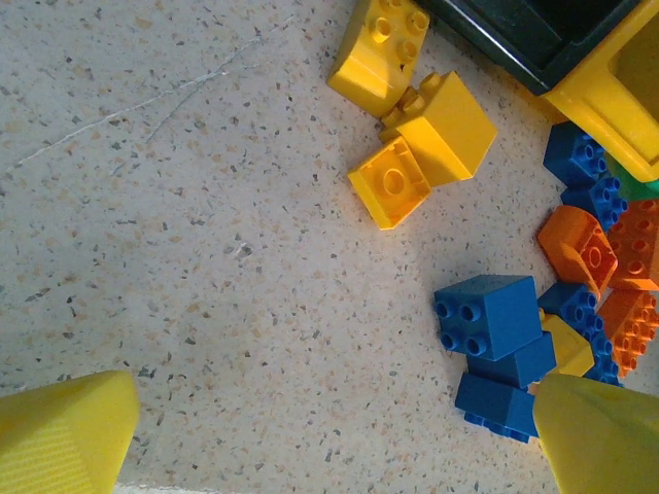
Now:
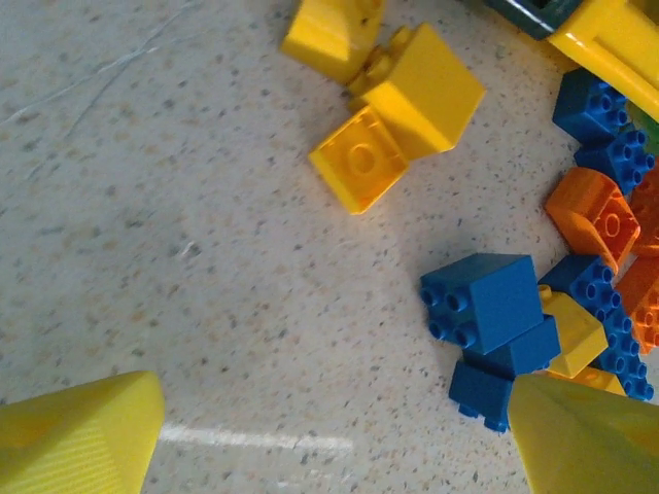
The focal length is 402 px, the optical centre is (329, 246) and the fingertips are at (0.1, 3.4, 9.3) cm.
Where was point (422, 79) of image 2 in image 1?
[450, 117]
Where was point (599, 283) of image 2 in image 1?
[585, 308]
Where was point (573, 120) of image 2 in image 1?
[560, 165]
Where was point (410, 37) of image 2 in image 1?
[441, 81]
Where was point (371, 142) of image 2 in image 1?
[400, 168]
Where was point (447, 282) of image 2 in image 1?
[460, 296]
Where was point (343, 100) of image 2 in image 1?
[376, 131]
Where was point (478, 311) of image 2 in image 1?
[489, 321]
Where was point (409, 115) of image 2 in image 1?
[437, 147]
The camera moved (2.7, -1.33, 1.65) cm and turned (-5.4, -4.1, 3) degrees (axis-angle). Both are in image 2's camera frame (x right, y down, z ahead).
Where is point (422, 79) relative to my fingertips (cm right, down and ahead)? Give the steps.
In image 1: (450, 117)
Lens distortion: small
With the camera's turn undone = (450, 117) rotated by (5.4, 4.1, -3) degrees = (479, 63)
Disparity in x = 479 - 422 = 57 px
Pixels from centre = 479 - 329 = 150 px
Depth = (focal length * move right - pixels from centre * move ahead) / disparity = (402 * 2.7 - 150 * 1.65) / 57 = (1085.4 - 247.5) / 57 = 837.9 / 57 = 14.7 cm
Right of the camera = (x - centre x) * depth / focal length = (422 - 329) * 14.7 / 402 = 3.4 cm
Down from the camera = (y - centre y) * depth / focal length = (79 - 246) * 14.7 / 402 = -6.1 cm
Offset = (right, down, depth) - fingertips = (3.4, -6.1, 14.7) - (0.1, 3.4, 9.3) = (3.3, -9.5, 5.4) cm
Would closing now pinch that exact spot? no
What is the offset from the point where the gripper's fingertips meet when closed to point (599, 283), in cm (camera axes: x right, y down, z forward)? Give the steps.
In image 1: (585, 308)
Lens distortion: small
With the camera's turn undone = (585, 308) rotated by (5.4, 4.1, -3) degrees = (627, 257)
Disparity in x = 627 - 599 = 28 px
Pixels from centre = 627 - 329 = 298 px
Depth = (focal length * move right - pixels from centre * move ahead) / disparity = (402 * 2.7 - 298 * 1.65) / 28 = (1085.4 - 491.7) / 28 = 593.7 / 28 = 21.2 cm
Right of the camera ≈ 14.5 cm
Down from the camera ≈ 2.0 cm
Offset = (right, down, depth) - fingertips = (14.5, 2.0, 21.2) - (0.1, 3.4, 9.3) = (14.4, -1.4, 11.9) cm
Would closing now pinch that exact spot? no
